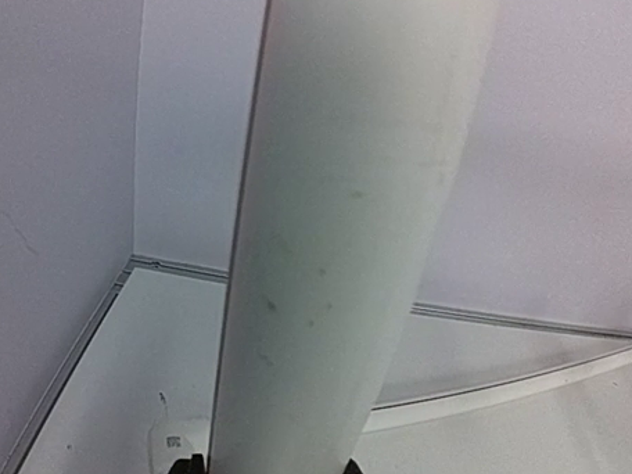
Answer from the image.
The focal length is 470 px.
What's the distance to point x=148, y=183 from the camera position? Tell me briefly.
Point x=148, y=183 sits about 56.4 cm away.
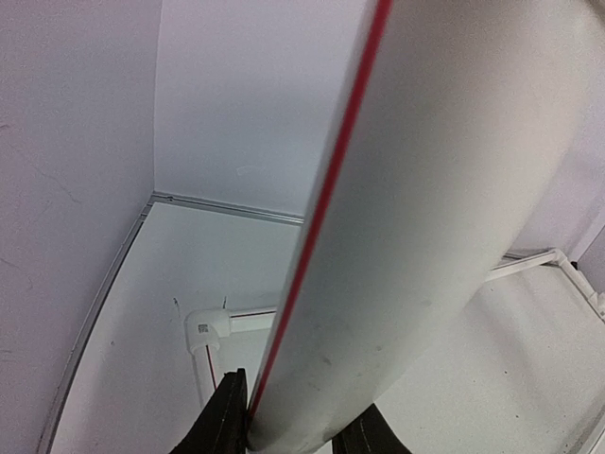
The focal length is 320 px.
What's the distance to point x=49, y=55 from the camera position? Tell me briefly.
Point x=49, y=55 sits about 18.5 cm away.
